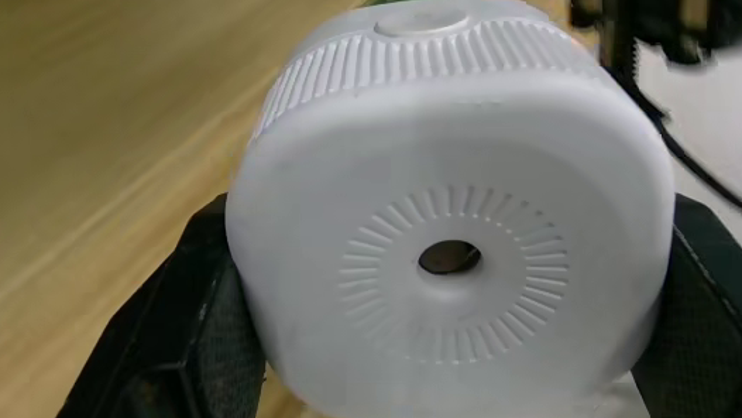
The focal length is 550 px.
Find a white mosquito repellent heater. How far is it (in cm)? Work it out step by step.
Pixel: (452, 196)
Edges: (240, 169), (666, 261)
Apparent span = √((666 − 240)² + (261 − 169)²) = 436 px
Actual span ≈ 5.5 cm
Depth = focal length × actual span ÷ apparent span = 550 × 5.5 ÷ 436 = 6.9 cm
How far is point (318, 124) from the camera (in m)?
0.064
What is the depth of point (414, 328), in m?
0.079
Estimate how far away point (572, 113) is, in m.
0.062
